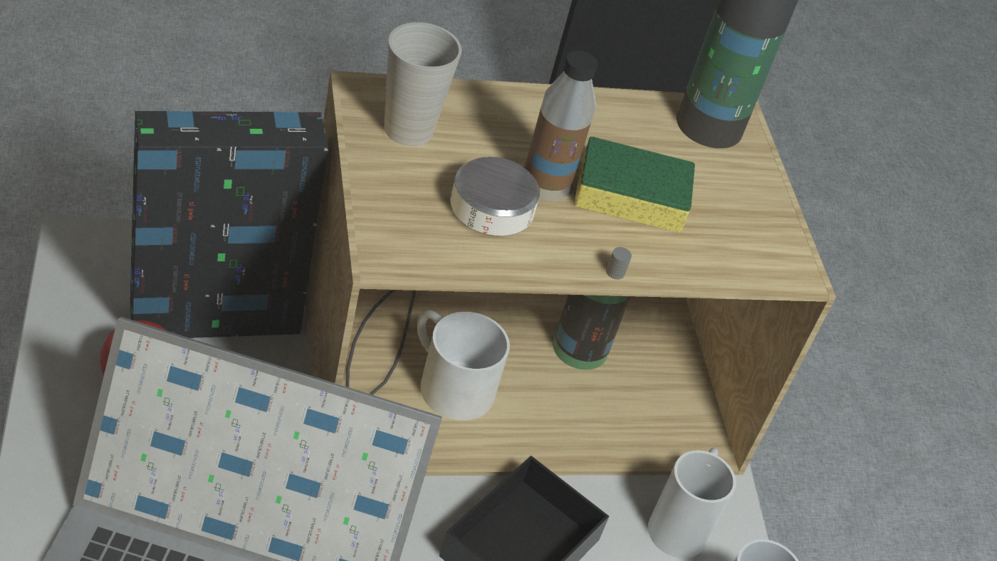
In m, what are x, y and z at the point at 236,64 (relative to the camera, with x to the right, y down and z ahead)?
(-0.543, -0.449, 3.071)

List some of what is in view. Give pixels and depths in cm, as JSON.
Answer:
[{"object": "sponge", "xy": [635, 184], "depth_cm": 148.6}, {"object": "mug", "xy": [465, 349], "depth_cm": 170.0}]

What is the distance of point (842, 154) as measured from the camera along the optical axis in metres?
3.261

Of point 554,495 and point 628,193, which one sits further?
point 554,495

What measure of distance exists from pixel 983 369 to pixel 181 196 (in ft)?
6.159

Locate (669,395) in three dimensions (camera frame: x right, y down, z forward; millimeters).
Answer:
(203, 136, 1749)

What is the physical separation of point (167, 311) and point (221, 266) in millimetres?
89

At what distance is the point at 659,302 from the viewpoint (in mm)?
1855

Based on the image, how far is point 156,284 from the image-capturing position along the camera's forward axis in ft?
5.249

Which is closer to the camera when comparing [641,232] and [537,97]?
[641,232]

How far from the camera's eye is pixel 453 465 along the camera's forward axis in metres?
1.616

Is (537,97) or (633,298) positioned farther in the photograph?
(633,298)

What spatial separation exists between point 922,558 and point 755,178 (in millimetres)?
1188

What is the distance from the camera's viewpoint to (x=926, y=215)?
10.408 feet

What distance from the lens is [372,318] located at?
174.1 cm

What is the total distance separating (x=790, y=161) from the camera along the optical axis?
3.208 meters

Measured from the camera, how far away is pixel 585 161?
149.6 cm

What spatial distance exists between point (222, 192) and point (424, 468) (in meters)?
0.355
